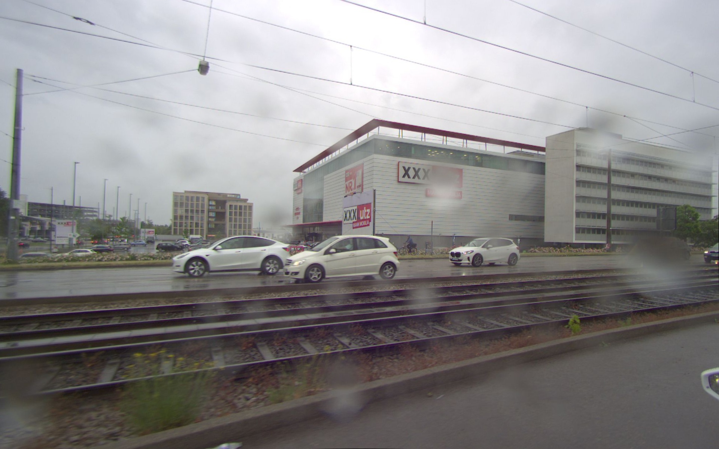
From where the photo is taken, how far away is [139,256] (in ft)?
85.6

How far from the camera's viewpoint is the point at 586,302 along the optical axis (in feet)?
31.3

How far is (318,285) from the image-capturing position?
1116cm

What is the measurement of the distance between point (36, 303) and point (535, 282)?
14.4 metres

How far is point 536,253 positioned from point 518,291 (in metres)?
27.6

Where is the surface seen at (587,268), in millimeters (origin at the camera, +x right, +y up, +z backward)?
(10226, -1825, -16749)

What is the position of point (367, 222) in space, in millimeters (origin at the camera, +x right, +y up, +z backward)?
(493, 437, -34893)

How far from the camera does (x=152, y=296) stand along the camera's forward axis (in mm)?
9275

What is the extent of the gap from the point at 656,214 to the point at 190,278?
2149 inches

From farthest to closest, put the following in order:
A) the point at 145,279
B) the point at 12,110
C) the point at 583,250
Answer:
the point at 583,250, the point at 12,110, the point at 145,279

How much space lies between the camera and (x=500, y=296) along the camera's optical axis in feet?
30.5

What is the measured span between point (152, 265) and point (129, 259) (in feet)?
4.99

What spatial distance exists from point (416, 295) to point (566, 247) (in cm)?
4215

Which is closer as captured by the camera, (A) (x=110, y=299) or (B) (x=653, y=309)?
(B) (x=653, y=309)

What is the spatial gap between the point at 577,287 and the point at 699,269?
38.1 feet

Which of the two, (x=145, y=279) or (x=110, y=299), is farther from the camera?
(x=145, y=279)

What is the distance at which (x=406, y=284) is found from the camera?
12.0 meters

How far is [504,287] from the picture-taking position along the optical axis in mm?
12327

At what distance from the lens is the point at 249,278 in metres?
15.1

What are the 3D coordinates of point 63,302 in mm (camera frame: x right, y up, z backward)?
(-6838, -1669, -8443)

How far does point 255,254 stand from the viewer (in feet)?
50.0

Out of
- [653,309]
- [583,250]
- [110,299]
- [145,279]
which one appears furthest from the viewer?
[583,250]

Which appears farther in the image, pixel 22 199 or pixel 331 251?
pixel 22 199
